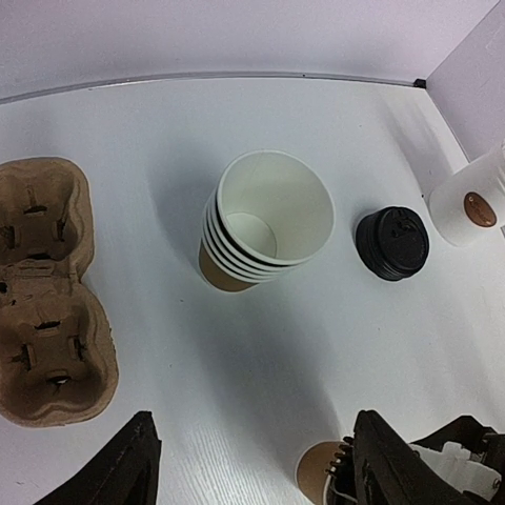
Leaving out the nearer of the spare black lid and the brown pulp cup carrier to the camera, is the brown pulp cup carrier the one left?
=> No
Would a coin placed midway between the spare black lid and the coffee be on the left of the coffee in the photo?
=> No
Would a block dropped immediately to the image-right of the brown pulp cup carrier crowd the space between the brown pulp cup carrier and the coffee?
=> Yes
When the wrist drifts right in the image from above the brown pulp cup carrier, is it going away from or toward the spare black lid?
=> Toward
